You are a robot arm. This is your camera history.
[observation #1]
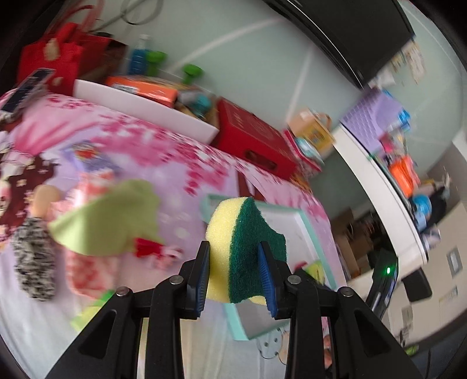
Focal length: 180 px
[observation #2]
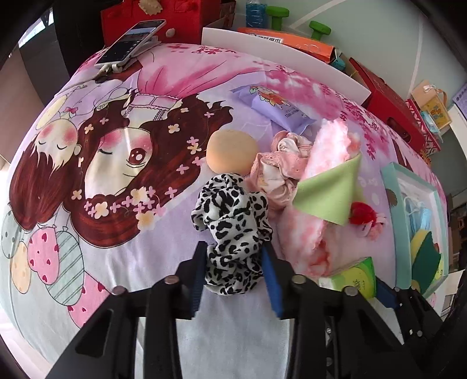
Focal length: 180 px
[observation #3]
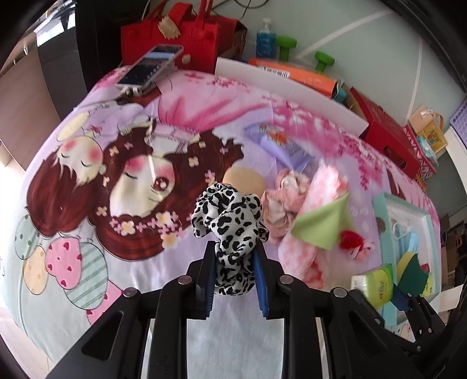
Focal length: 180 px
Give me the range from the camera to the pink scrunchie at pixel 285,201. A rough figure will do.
Around 18 centimetres.
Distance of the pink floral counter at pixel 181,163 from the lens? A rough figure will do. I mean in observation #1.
33 centimetres from the camera.
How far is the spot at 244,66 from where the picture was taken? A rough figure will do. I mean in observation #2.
24 centimetres or so.
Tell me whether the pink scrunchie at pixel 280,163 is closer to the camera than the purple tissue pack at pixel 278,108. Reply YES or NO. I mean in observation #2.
YES
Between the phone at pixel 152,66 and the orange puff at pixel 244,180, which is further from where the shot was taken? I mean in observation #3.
The more distant is the phone.
